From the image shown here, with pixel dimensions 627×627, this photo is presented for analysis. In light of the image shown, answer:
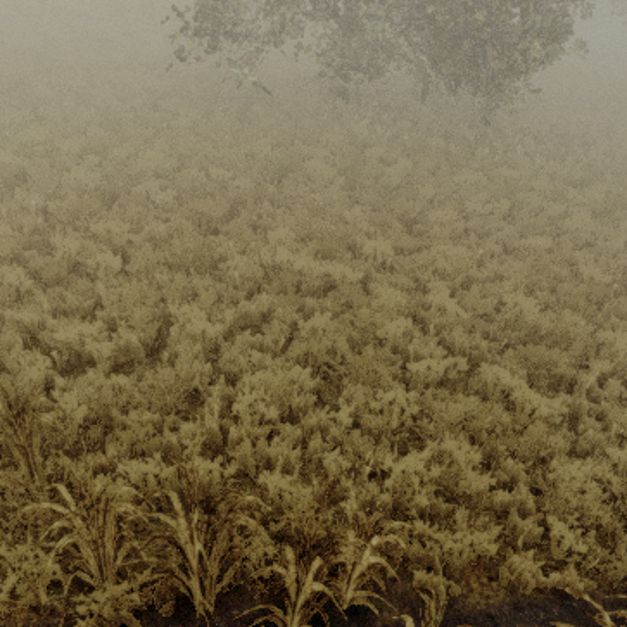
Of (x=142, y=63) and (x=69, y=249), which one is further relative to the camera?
(x=142, y=63)

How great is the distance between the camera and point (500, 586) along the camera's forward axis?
5.07 meters

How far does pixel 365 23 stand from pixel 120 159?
9283mm

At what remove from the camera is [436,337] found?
8.07 m

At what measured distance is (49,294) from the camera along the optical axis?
319 inches

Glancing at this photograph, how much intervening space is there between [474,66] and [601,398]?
1350cm

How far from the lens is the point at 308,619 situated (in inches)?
173

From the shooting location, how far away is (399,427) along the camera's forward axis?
668 centimetres

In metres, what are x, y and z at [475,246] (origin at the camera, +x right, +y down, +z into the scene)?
(3.16, -1.27, 10.60)

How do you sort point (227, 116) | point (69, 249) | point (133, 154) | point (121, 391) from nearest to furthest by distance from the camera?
1. point (121, 391)
2. point (69, 249)
3. point (133, 154)
4. point (227, 116)

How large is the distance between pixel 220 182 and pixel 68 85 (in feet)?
28.2

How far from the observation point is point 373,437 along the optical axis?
657 cm

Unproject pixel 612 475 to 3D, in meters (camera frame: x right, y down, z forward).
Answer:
(3.38, 1.84, 5.94)

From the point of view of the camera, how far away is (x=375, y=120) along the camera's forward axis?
18636 mm

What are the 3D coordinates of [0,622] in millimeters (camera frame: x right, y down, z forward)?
(-2499, 2497, 4458)

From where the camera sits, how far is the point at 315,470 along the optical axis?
6.09 metres

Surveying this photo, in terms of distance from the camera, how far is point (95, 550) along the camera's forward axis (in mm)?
4377

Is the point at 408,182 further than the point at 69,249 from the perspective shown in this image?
Yes

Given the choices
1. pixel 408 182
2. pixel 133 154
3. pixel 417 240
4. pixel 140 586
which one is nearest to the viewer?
pixel 140 586

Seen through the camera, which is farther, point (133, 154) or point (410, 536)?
point (133, 154)

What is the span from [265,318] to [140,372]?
2.06m

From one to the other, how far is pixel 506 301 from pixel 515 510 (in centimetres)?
417

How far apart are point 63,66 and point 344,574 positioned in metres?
19.8
